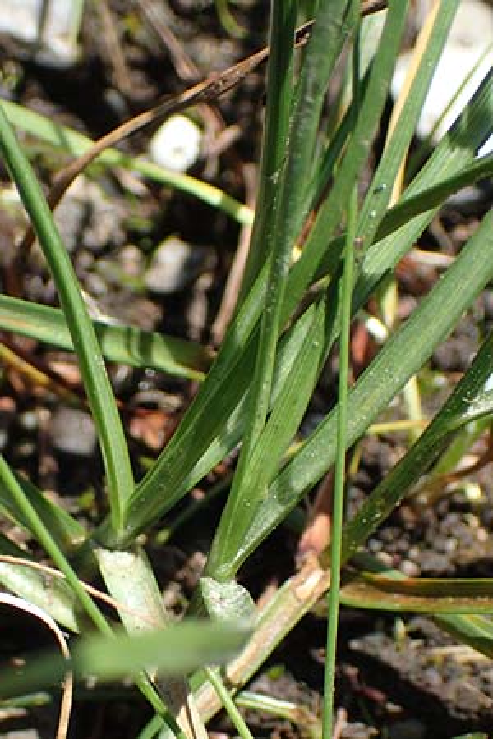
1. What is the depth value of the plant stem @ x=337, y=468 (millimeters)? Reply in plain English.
The depth is 184 millimetres.
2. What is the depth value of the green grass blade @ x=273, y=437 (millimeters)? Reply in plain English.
The depth is 190 millimetres.
